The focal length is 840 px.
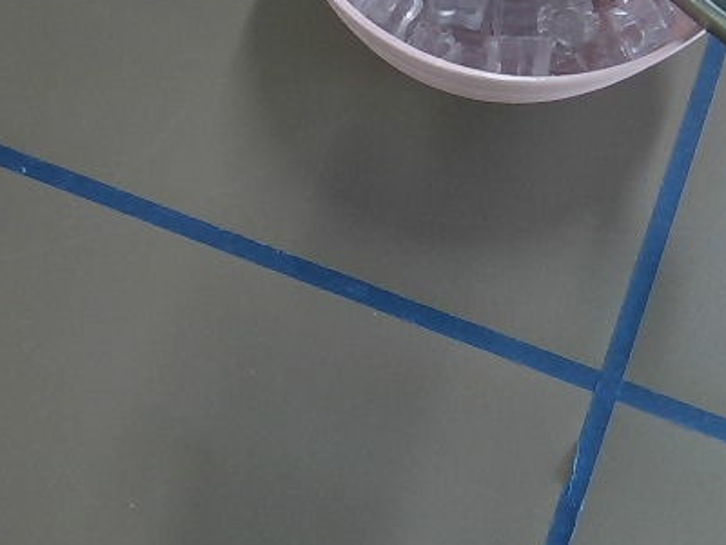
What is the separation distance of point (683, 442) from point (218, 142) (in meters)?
0.250

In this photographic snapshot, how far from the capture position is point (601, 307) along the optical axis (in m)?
0.380

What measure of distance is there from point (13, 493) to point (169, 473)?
0.223 ft

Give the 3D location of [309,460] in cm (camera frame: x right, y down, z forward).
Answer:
(-2.3, 8.2, 37.3)

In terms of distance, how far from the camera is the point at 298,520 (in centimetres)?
37.0

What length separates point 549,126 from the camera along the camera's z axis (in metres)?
0.393

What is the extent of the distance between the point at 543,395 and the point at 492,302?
46 millimetres

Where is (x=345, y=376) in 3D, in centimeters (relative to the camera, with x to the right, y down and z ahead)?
(-0.8, 4.6, 37.8)

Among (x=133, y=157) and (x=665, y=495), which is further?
(x=133, y=157)

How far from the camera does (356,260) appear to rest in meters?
0.385

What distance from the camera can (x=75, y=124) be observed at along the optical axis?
398 mm

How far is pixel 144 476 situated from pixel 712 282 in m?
0.268

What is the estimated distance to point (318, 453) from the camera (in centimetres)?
37.4

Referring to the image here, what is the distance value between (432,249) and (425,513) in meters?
0.115

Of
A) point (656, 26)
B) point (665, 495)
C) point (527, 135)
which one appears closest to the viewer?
point (656, 26)

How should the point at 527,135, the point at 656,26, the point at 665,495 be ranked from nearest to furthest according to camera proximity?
the point at 656,26 → the point at 665,495 → the point at 527,135

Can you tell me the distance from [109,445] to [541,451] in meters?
0.189

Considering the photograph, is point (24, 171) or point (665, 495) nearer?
point (665, 495)

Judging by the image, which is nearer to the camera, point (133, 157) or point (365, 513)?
point (365, 513)

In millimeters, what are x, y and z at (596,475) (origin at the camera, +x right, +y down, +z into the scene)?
(101, 88, 369)

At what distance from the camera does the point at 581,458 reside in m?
0.371

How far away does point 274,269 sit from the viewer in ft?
1.265

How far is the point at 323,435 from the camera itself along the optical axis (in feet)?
1.230
